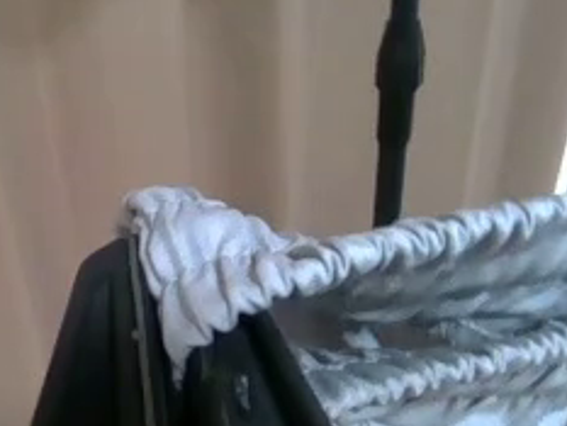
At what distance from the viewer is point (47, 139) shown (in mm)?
776

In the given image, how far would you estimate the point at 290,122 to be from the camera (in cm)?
99.5

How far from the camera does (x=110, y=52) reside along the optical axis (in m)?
0.79

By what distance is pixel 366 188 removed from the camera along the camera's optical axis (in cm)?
116.1

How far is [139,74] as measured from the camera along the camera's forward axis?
0.81 m

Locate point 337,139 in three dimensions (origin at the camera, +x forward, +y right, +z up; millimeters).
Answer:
(1079, 60, 93)

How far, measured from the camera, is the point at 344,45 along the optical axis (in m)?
1.02

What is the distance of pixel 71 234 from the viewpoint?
846mm

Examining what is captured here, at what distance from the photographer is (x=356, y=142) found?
110.9cm

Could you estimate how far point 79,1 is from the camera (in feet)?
2.44
